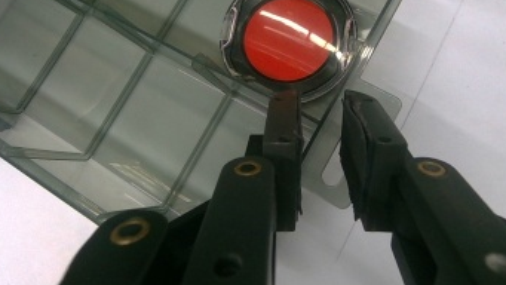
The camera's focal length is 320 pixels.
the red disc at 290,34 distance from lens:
13.8 centimetres.
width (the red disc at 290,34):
3.7 centimetres.
